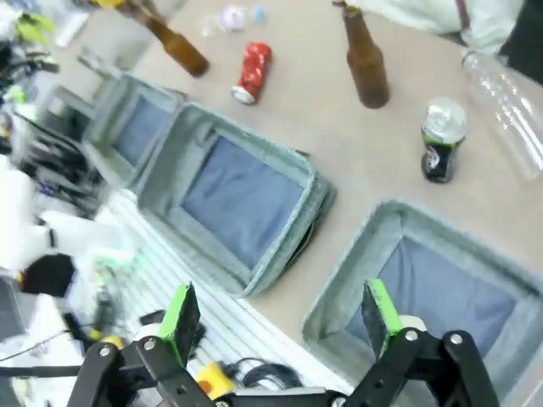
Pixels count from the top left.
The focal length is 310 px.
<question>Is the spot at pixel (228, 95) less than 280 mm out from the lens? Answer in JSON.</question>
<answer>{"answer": false}</answer>
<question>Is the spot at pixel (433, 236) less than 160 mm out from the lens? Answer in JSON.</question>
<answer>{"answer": false}</answer>
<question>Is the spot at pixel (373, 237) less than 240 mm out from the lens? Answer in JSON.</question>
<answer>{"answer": false}</answer>
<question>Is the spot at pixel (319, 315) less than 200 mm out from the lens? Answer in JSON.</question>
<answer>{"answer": false}</answer>
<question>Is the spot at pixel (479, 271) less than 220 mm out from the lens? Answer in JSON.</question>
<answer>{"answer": false}</answer>
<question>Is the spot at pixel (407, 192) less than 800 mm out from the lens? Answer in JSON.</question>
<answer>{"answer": true}</answer>
